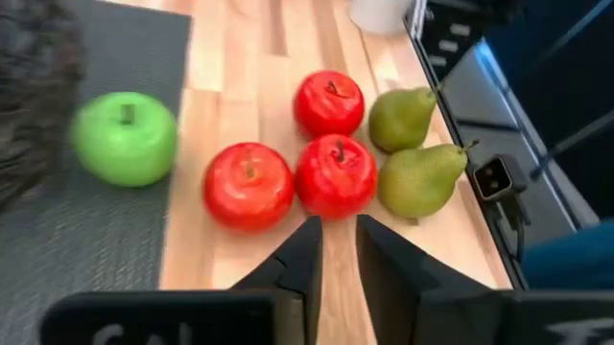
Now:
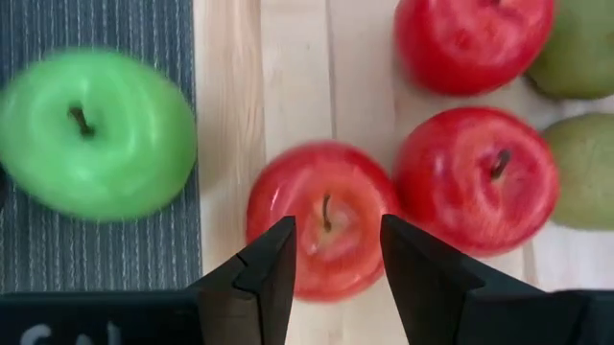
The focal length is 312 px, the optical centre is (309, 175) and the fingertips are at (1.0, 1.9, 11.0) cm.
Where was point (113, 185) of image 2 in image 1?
[131, 147]
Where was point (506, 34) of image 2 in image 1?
[344, 105]
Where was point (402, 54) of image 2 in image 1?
[297, 120]
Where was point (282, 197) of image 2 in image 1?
[225, 162]
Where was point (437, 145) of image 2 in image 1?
[311, 152]
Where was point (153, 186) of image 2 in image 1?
[151, 156]
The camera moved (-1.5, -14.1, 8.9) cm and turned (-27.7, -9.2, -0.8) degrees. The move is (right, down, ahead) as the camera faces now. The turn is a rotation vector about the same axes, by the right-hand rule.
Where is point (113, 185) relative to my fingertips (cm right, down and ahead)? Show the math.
Match in image 1: (131, 147)
Lens distortion: small
Without the rotation = (131, 147) rotated by (27.7, 9.2, 0.8) degrees = (170, -19)
Disparity in y = -19 - 185 = -204 px
Pixels from centre = -19 - 175 = -194 px
Depth = (focal length * move down - pixels from centre * move ahead) / disparity = (312 * (-14.1) - (-194) * 8.9) / (-204) = (-4399.2 - (-1726.6)) / (-204) = -2672.6 / (-204) = 13.1 cm
Right of the camera = (x - centre x) * depth / focal length = (113 - 309) * 13.1 / 312 = -8.2 cm
Down from the camera = (y - centre y) * depth / focal length = (185 - 175) * 13.1 / 312 = 0.4 cm
From the fingertips = (right, down, depth) - fingertips = (-8.2, 0.4, 13.1) - (1.0, 1.9, 11.0) = (-9.2, -1.5, 2.1) cm
Between the fingers? no
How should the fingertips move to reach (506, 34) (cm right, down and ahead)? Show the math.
Match in image 1: (344, 105)
Lens distortion: small
Without the rotation = (344, 105) rotated by (27.7, 9.2, 0.8) degrees = (418, -97)
Disparity in y = -97 - 34 = -131 px
Pixels from centre = -97 - 175 = -272 px
Depth = (focal length * move down - pixels from centre * move ahead) / disparity = (312 * (-14.1) - (-272) * 8.9) / (-131) = (-4399.2 - (-2420.8)) / (-131) = -1978.4 / (-131) = 15.1 cm
Right of the camera: about 9.6 cm
Down from the camera: about -7.0 cm
From the fingertips = (right, down, depth) - fingertips = (9.6, -7.0, 15.1) - (1.0, 1.9, 11.0) = (8.6, -8.9, 4.1) cm
Between the fingers? no
